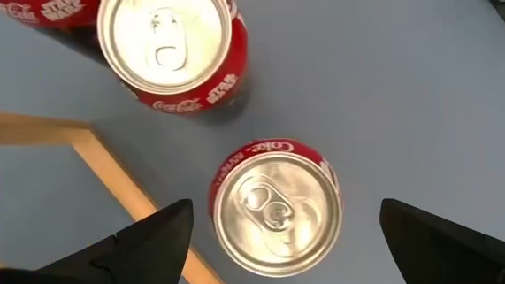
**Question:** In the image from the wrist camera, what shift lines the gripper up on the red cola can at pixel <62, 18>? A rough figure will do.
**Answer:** left by 10 cm / up by 7 cm

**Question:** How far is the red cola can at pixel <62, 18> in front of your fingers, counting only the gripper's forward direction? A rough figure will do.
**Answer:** 5 cm

